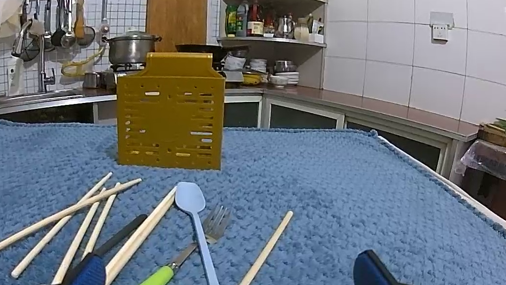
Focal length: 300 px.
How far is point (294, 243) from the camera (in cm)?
26.4
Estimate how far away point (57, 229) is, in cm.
24.7
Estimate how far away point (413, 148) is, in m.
0.99
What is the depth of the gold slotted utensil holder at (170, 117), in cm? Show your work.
True span ≈ 15.1 cm
Edges: (116, 109), (224, 111)
Apparent span = sqrt((224 - 116)^2 + (111 - 109)^2) = 108 px
Depth = focal length * true span / apparent span = 300 * 15.1 / 108 = 41.9 cm
